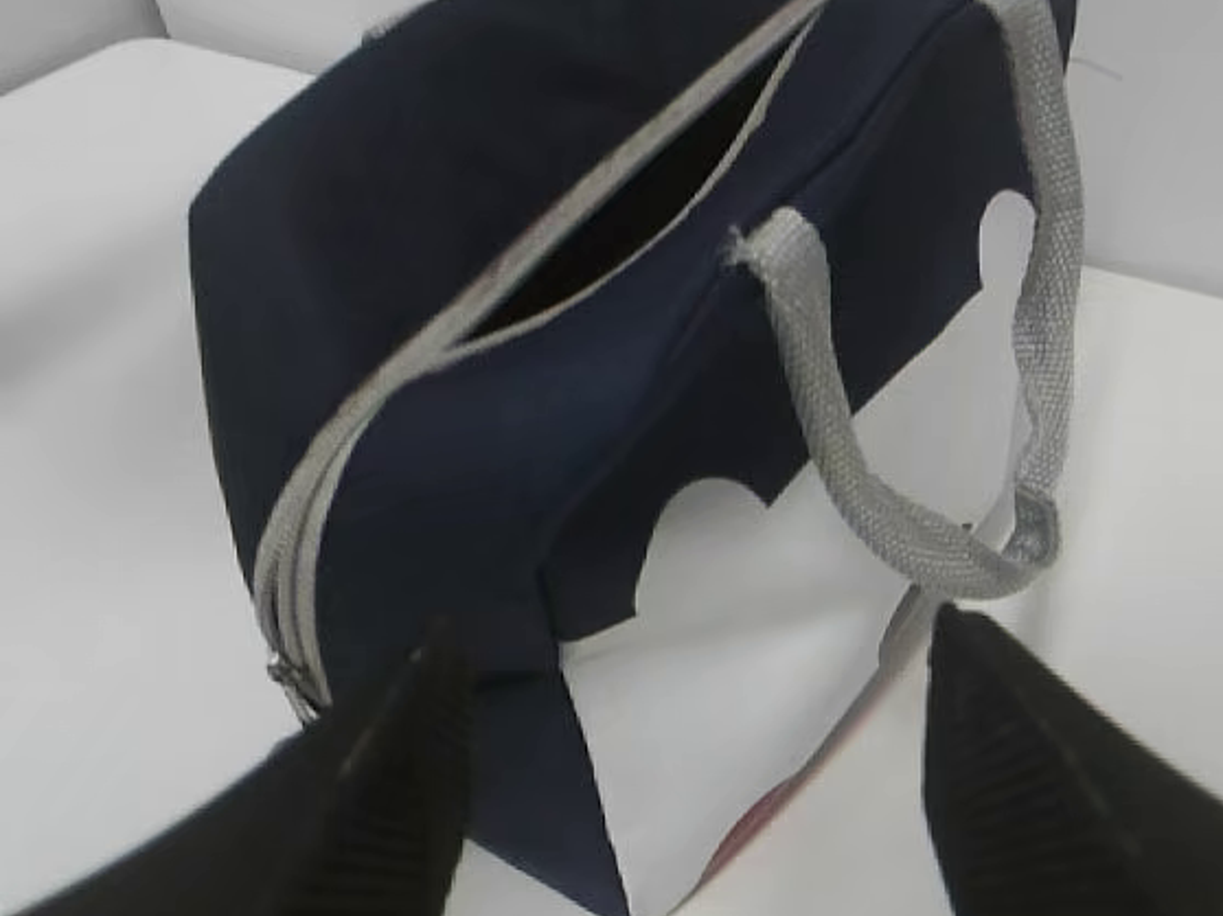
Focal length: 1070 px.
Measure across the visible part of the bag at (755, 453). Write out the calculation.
Real size ≈ 22.1 cm
Edges: (215, 453), (1061, 453)
Apparent size = 1061 - 215 = 846 px
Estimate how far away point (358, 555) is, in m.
0.20
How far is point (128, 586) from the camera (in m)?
0.40
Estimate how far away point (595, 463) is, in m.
0.19
